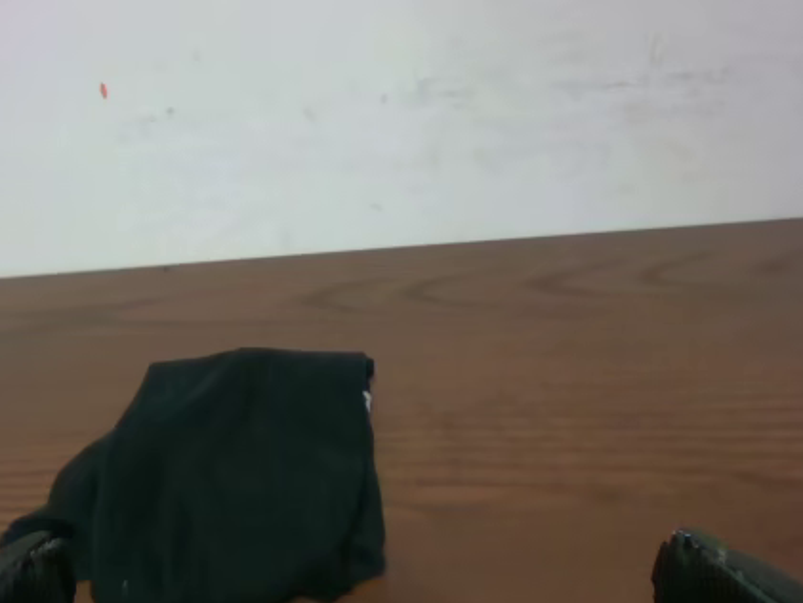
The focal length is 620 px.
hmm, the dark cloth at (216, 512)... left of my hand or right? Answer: left
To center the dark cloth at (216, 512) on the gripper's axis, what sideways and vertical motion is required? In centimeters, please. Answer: left: 7.5, down: 13.9
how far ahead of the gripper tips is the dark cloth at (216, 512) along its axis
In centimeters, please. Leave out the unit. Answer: 16.9
